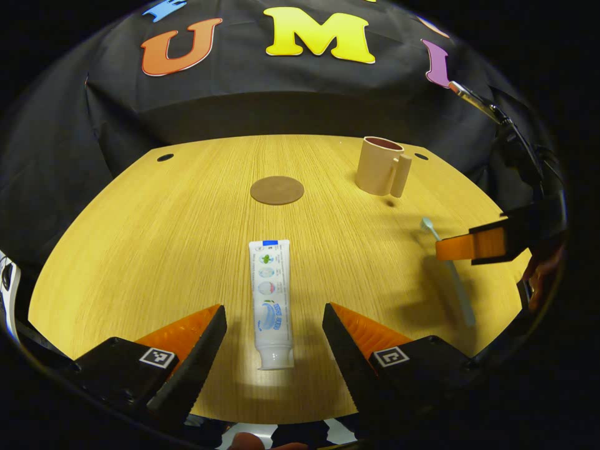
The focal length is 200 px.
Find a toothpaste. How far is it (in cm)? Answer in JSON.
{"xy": [272, 300], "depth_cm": 15.7}
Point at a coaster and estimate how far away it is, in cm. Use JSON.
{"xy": [277, 190], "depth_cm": 30.1}
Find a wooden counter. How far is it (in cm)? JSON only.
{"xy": [141, 250], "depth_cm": 21.3}
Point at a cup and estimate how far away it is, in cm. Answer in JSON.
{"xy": [379, 166], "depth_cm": 26.1}
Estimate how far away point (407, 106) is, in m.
0.432
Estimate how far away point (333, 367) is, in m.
0.122
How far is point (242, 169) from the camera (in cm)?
36.2
